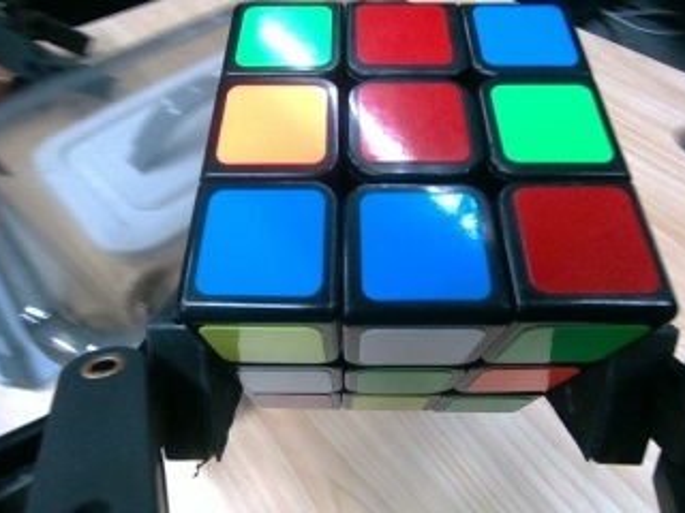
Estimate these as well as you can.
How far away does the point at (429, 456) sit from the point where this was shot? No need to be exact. ~23 cm
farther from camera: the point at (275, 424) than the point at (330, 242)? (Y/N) Y
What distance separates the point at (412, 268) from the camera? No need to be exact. ~6 cm
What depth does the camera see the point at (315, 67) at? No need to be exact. ~8 cm
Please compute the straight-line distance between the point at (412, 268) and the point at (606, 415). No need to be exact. ~4 cm
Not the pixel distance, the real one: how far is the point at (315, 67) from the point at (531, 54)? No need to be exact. ~3 cm
